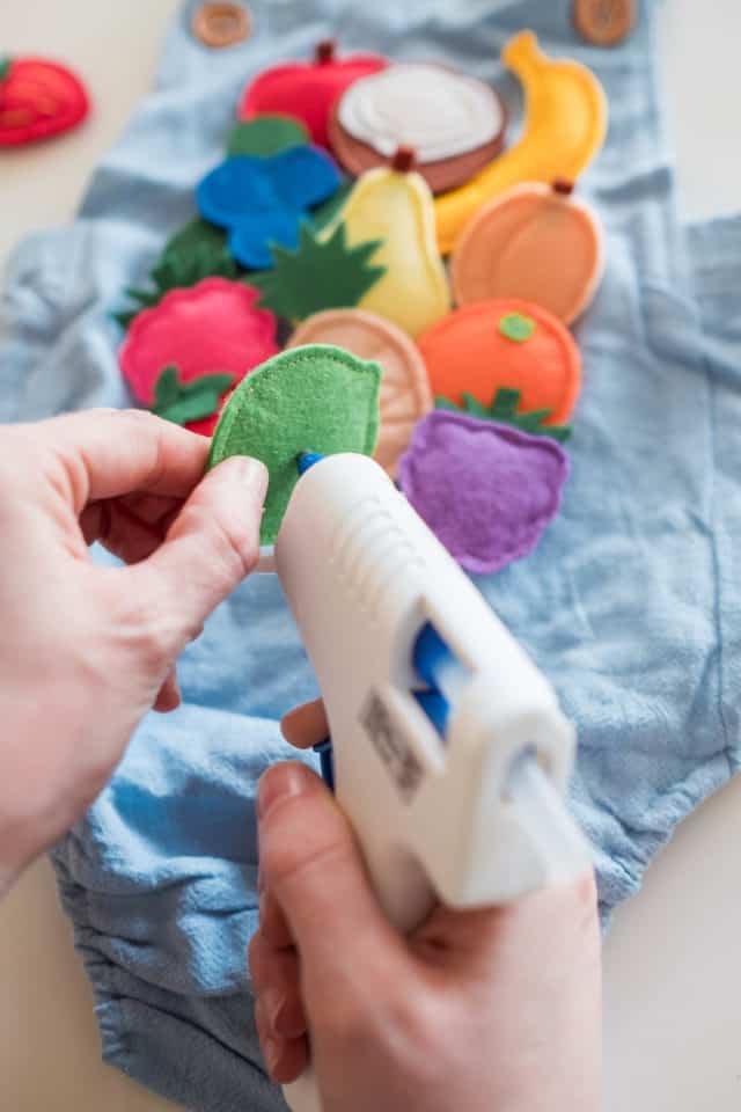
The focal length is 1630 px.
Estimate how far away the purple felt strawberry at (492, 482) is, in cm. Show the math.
Opposite edges: (399, 467), (556, 513)
Physical size ≈ 4.2 cm
Size in the image = √((556 − 399)² + (513 − 467)²) = 164 px
Depth = focal length × physical size / size in the image = 1630 × 4.2 / 164 = 41.7 cm
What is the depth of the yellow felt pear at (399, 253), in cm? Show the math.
Opposite edges: (358, 178), (433, 325)
Physical size ≈ 4.6 cm
Size in the image = √((433 − 358)² + (325 − 178)²) = 165 px
Depth = focal length × physical size / size in the image = 1630 × 4.6 / 165 = 45.4 cm
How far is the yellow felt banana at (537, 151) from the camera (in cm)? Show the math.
Opposite edges: (536, 39), (441, 253)
Physical size ≈ 6.9 cm
Size in the image = √((536 − 441)² + (253 − 39)²) = 234 px
Depth = focal length × physical size / size in the image = 1630 × 6.9 / 234 = 48.1 cm
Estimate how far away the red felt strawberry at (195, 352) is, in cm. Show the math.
Opposite edges: (245, 283), (145, 407)
Physical size ≈ 4.3 cm
Size in the image = √((245 − 145)² + (407 − 283)²) = 159 px
Depth = focal length × physical size / size in the image = 1630 × 4.3 / 159 = 44.1 cm
